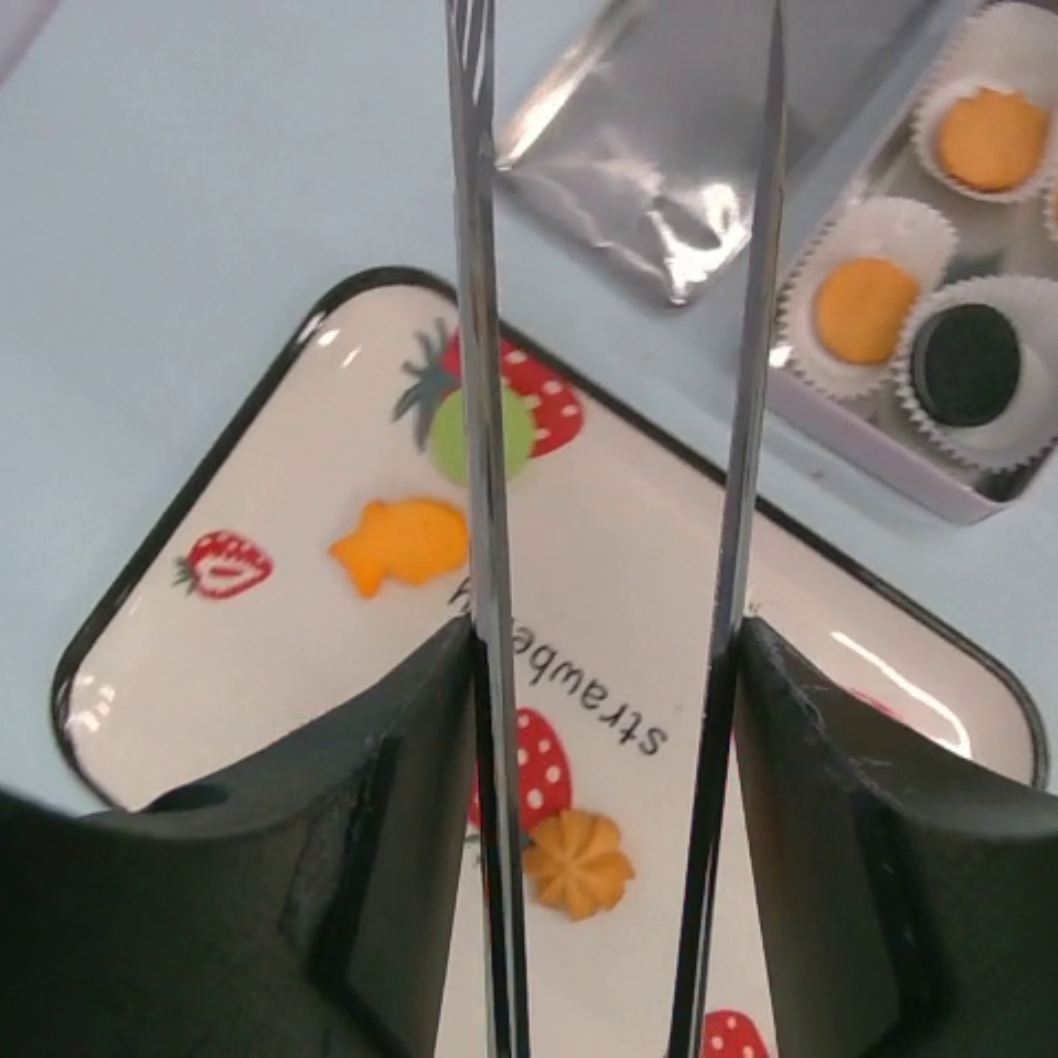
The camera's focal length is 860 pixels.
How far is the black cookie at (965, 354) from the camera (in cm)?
32.7
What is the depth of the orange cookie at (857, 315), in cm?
35.0
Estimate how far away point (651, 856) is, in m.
0.340
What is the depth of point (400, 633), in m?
0.366
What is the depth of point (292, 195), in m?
0.402
